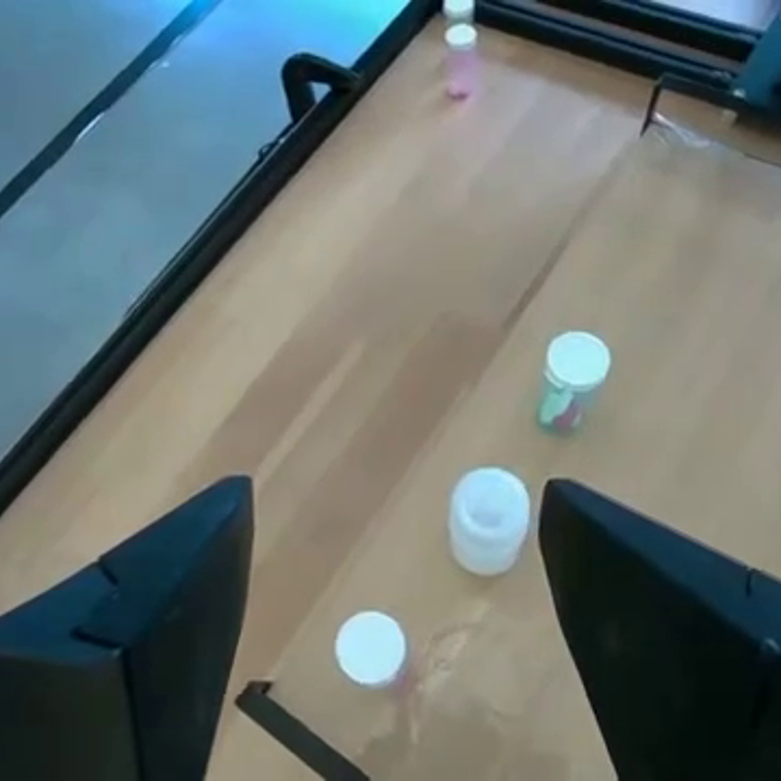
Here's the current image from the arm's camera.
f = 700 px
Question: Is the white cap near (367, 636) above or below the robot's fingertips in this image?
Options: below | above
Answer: below

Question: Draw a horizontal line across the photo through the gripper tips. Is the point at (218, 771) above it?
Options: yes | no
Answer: no

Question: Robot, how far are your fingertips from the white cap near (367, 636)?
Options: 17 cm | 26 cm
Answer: 17 cm

